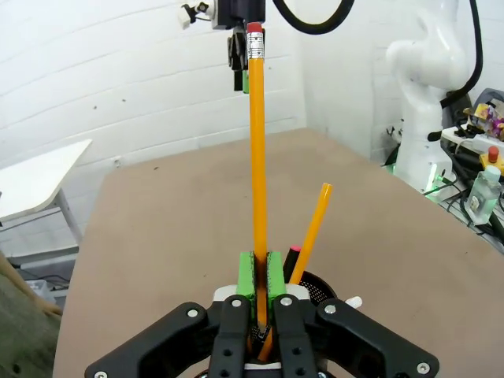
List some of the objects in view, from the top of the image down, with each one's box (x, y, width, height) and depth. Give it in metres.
- white table: [442, 124, 62, 31], 0.728 m
- white table: [0, 139, 92, 105], 0.702 m
- clear plastic bottle: [464, 165, 37, 60], 0.496 m

